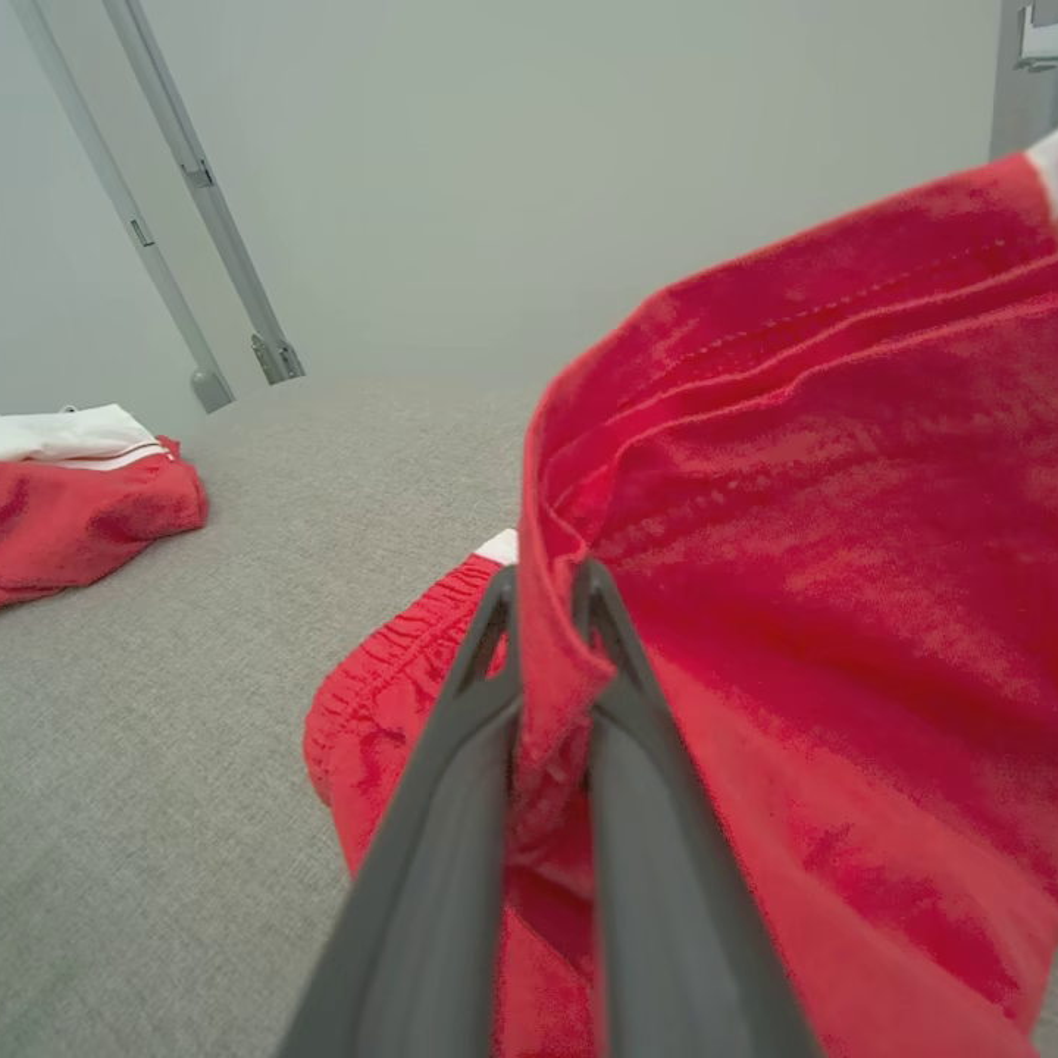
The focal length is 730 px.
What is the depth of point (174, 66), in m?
0.93
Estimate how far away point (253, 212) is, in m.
1.02
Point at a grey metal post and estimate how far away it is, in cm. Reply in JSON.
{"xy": [278, 357], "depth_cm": 115.1}
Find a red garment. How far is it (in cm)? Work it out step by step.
Position in the image: (36, 526)
Edge pixels: (20, 462), (62, 589)
Span in pixels = √((62 − 20)² + (589 − 462)²) = 134 px
Real span ≈ 7.3 cm
Depth = focal length × real span ÷ span in pixels = 730 × 7.3 ÷ 134 = 39.8 cm
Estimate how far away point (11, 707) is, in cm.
33.3
